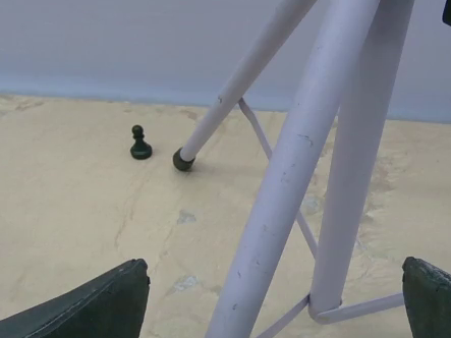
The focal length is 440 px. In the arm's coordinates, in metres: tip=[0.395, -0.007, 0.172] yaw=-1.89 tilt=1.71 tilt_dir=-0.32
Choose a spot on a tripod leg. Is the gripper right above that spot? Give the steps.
Tripod leg: at (369, 92)
Spot straight below the gripper: (271, 292)
Offset right in the picture ≈ 0.035 m
Offset up in the picture ≈ 0.059 m
Picture right, in the arm's axes = (cos(yaw), sin(yaw)) = (cos(-1.89), sin(-1.89)) = (-0.314, -0.949)
Picture up, in the arm's axes = (-sin(yaw), cos(yaw)) = (0.949, -0.314)
Move = offset right · picture right + offset up · picture up = 0.035 · (-0.314, -0.949) + 0.059 · (0.949, -0.314) = (0.045, -0.052) m
Target = tip + move = (0.395, -0.007) + (0.045, -0.052) = (0.440, -0.059) m
Distance to move = √(0.045² + (-0.052)²) = 0.069 m
Lined up (within 0.02 m)? 0.069 ≥ 0.02, so no
